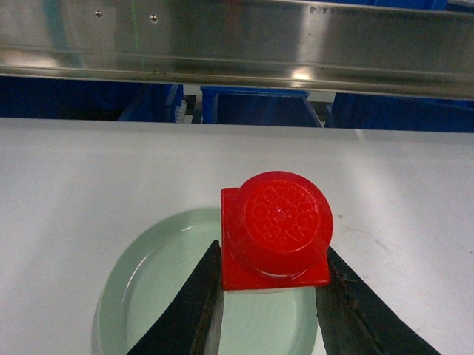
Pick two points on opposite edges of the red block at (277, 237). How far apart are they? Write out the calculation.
True size: about 3.2 cm
Opposite edges: (276, 171), (278, 288)
Size in pixels = sqrt((278 - 276)^2 + (288 - 171)^2) = 117 px
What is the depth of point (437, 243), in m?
0.322
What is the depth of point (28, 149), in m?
0.376
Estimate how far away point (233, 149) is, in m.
0.407
